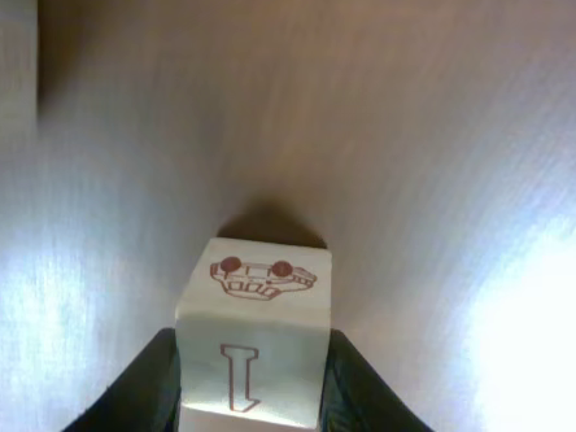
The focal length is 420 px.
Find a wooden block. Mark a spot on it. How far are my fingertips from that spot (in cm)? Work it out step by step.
Where the fingertips would meet: at (247, 351), depth ≈ 9.5 cm
Wooden block: at (253, 308), depth ≈ 8.6 cm
Ahead = object depth − fingertip depth = 8.6 − 9.5 = -0.9 cm
Right of the fingertips ≈ 0.1 cm
Down from the fingertips ≈ -1.2 cm
Distance = √(ahead² + right² + down²) = √((-0.9)² + 0.1² + (-1.2)²) = 1.5 cm
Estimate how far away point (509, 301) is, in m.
0.103
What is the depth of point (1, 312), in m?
0.136
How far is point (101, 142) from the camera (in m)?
0.106
